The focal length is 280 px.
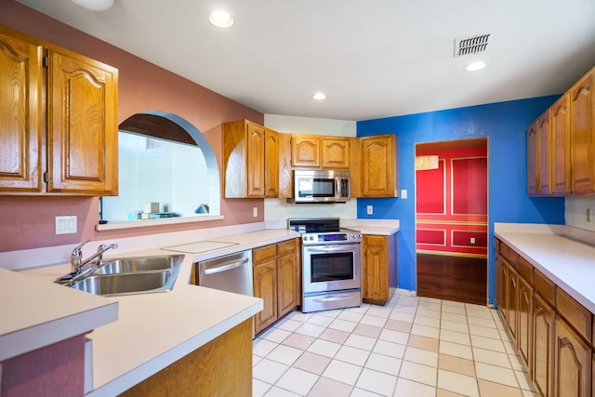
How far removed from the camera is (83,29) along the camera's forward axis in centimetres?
182

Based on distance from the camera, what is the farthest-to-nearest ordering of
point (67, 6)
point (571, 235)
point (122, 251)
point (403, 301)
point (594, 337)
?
point (403, 301)
point (571, 235)
point (122, 251)
point (67, 6)
point (594, 337)

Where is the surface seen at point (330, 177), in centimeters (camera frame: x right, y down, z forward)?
(41, -27, 353)

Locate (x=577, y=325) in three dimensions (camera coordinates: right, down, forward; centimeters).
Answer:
(118, 54, 119)

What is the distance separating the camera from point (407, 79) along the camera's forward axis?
8.47 feet

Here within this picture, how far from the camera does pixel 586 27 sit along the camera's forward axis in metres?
1.79

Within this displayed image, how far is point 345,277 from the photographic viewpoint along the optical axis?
3.21m

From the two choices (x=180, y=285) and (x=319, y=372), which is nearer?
(x=180, y=285)

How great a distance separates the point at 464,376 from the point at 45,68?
3.13 metres

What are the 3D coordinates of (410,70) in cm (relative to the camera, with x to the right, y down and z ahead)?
(96, -109, 239)

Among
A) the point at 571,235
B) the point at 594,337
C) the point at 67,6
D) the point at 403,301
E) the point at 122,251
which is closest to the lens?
the point at 594,337

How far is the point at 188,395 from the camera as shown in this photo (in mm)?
827

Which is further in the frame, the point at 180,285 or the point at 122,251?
the point at 122,251

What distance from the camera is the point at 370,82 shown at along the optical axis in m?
2.65

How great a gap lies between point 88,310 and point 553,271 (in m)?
1.97

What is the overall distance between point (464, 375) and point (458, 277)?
8.96 ft

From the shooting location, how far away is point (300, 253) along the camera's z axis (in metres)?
3.14

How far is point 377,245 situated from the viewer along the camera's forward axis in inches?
128

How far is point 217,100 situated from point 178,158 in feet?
8.53

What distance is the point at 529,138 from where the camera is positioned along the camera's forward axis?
2.95 metres

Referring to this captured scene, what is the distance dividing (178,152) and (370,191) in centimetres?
350

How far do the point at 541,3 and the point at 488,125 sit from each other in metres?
1.88

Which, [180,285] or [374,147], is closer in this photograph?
[180,285]
